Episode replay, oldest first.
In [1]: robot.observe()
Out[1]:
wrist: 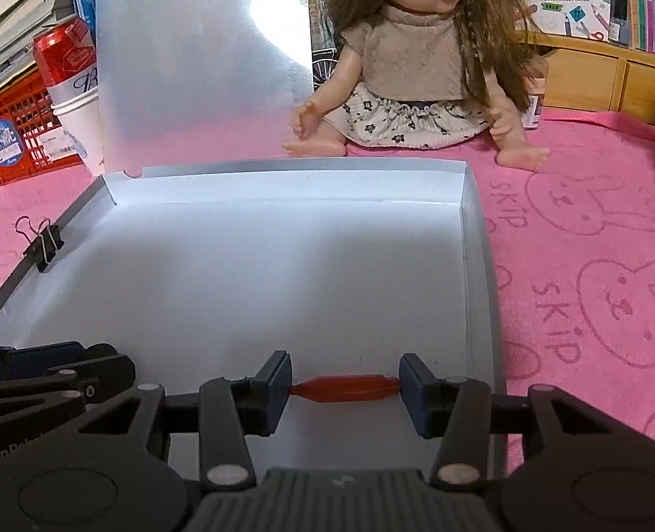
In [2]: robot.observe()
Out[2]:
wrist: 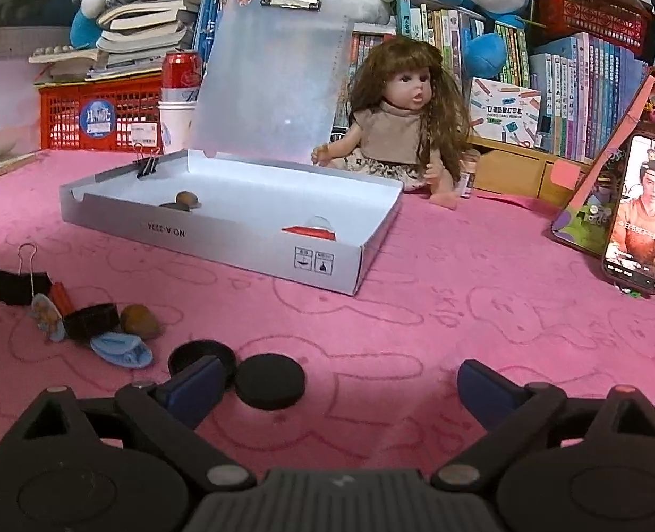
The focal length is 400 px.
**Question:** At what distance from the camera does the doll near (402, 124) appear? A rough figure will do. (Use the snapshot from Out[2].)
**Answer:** Roughly 52 cm.

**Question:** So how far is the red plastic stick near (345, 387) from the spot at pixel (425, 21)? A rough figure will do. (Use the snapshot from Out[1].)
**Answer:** Roughly 28 cm in a straight line.

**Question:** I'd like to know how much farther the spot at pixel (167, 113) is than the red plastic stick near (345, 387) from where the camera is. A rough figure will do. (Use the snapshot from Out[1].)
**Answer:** It's 19 cm farther away.

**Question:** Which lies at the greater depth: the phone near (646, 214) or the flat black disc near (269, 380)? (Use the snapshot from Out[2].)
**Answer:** The phone is the more distant one.

